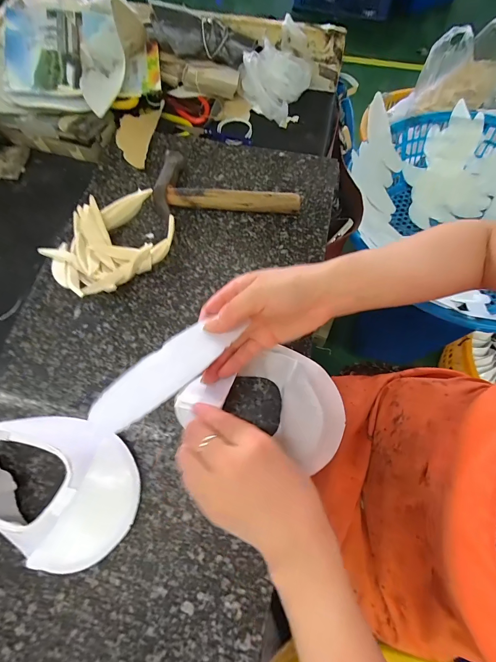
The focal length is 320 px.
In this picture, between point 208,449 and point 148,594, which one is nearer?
point 208,449

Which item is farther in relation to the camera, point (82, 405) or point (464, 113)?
point (464, 113)

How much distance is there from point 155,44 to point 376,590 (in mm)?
802

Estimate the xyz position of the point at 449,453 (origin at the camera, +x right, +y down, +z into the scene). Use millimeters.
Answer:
(202, 121, 305)

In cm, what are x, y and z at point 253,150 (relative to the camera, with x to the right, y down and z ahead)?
(1.0, -26.8, 47.0)

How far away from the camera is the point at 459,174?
0.72 meters

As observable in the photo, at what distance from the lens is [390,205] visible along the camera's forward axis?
2.438ft

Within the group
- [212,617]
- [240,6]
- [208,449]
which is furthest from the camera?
[240,6]

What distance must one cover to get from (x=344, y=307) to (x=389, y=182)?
620 mm

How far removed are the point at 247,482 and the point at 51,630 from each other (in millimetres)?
231

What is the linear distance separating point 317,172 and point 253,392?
0.32 m

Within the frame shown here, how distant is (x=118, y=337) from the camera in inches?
15.11

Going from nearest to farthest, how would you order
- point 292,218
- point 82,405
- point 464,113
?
point 82,405, point 292,218, point 464,113

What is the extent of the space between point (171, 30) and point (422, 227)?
2.010 feet

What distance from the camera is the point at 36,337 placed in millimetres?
390

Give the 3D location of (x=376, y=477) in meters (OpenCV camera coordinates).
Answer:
(0.163, 0.184, 0.394)

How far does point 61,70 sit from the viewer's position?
18.35 inches

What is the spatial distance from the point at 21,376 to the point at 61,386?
0.151 feet

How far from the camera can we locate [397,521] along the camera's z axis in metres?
0.36

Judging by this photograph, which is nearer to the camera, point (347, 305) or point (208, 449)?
point (208, 449)

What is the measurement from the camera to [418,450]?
0.36 meters

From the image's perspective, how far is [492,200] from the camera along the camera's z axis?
2.299ft

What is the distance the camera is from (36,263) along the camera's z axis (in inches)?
17.63
